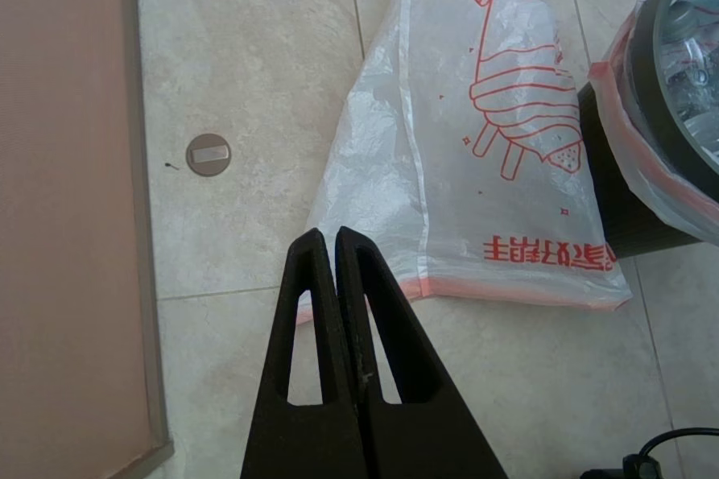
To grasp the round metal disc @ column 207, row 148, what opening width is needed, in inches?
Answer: 2 inches
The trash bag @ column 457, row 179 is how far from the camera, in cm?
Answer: 58 centimetres
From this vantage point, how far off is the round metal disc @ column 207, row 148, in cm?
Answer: 70 centimetres
